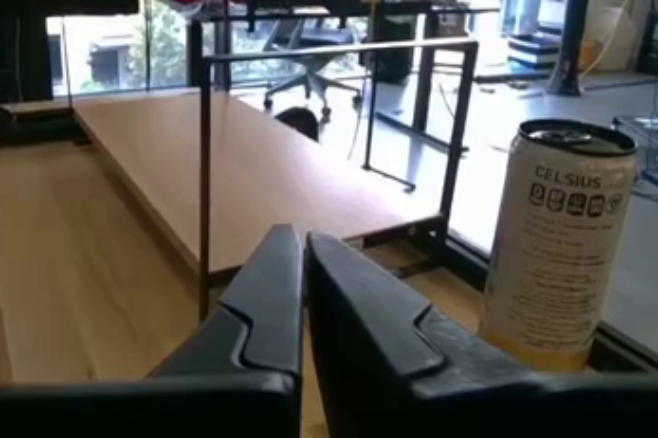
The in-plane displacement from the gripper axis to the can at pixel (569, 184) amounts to 134 mm right and 60 mm down.
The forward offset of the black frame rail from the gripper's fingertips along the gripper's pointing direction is 233 mm.
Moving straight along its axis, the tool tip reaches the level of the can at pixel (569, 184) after 164 mm.
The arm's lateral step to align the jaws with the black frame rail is 40 mm left.
